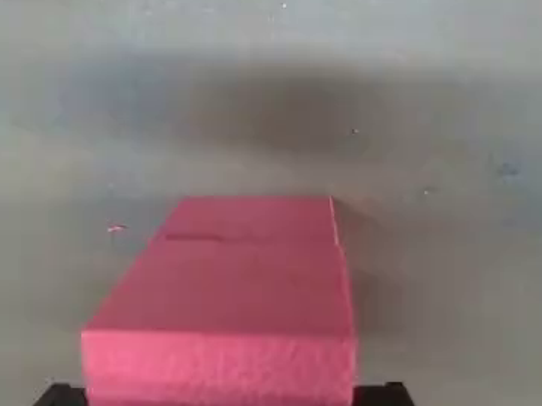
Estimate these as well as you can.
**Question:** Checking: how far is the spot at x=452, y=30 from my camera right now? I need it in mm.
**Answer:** 220 millimeters

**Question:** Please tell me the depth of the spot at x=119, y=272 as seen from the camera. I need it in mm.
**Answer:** 253 millimeters

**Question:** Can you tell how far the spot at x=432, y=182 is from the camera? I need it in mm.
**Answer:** 236 millimeters

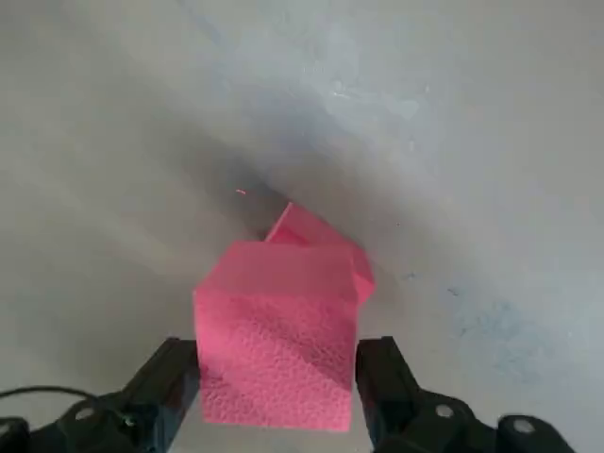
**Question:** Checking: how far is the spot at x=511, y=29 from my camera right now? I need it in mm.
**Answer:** 211 millimeters

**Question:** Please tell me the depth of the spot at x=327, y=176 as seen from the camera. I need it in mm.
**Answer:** 238 millimeters

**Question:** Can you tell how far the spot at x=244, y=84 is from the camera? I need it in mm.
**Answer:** 225 millimeters

